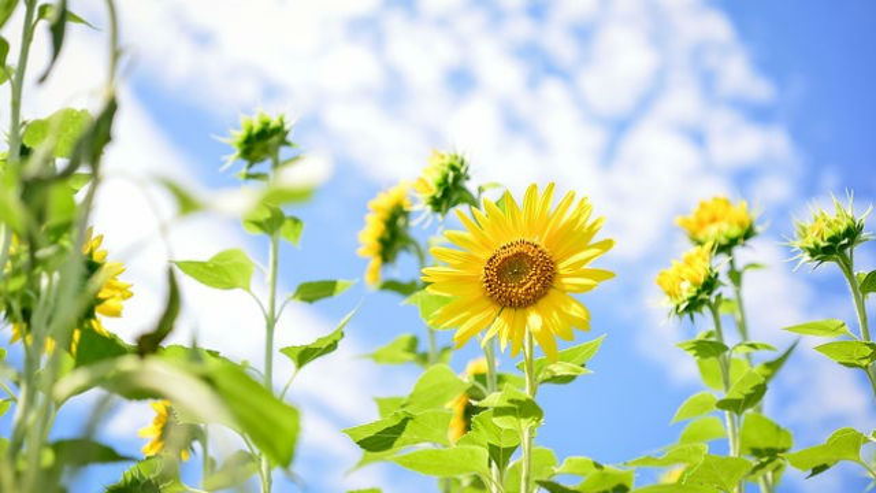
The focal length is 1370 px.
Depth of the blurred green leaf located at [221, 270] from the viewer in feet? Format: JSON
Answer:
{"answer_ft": 4.5}
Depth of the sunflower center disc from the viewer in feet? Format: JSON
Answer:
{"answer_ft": 4.1}
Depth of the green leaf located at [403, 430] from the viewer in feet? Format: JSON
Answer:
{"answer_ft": 3.8}
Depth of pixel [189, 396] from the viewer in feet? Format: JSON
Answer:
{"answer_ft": 2.3}
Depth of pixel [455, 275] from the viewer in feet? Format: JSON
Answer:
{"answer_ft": 4.1}
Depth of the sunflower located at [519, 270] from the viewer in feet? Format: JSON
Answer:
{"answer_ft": 4.1}
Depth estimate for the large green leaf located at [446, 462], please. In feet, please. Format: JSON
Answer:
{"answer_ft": 3.6}
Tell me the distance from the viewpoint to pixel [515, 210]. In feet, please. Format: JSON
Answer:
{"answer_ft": 4.1}
